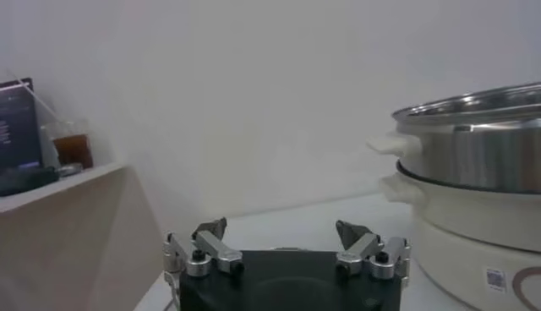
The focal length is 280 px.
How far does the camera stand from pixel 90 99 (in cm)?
74.0

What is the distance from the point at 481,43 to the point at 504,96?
307 mm

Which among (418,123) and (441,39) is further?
(441,39)

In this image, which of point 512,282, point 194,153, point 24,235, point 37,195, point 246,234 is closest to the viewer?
point 512,282

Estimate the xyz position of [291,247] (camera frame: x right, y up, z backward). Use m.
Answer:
(0.039, -0.164, -0.526)

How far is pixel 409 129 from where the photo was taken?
32.3 cm

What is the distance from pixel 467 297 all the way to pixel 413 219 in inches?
3.87

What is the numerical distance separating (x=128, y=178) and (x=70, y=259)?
338mm

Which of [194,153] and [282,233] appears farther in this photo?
[194,153]

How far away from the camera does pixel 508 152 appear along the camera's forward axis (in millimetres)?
241

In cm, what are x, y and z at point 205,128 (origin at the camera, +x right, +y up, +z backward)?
(-16.7, 8.0, -71.9)

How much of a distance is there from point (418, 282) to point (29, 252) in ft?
3.528

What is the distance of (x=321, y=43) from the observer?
65.4cm

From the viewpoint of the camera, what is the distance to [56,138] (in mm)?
678

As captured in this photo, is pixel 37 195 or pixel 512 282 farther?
pixel 37 195

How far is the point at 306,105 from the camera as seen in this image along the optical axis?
0.682m

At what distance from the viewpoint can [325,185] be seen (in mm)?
710

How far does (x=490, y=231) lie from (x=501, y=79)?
555mm

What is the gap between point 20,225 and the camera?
0.843 metres

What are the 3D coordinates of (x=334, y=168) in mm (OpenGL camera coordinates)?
(160, -21, -701)

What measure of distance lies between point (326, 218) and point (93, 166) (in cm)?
63.9

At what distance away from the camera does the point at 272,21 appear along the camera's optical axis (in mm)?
656

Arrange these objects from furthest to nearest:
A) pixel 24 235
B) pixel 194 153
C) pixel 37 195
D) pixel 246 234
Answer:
pixel 24 235 > pixel 194 153 > pixel 246 234 > pixel 37 195
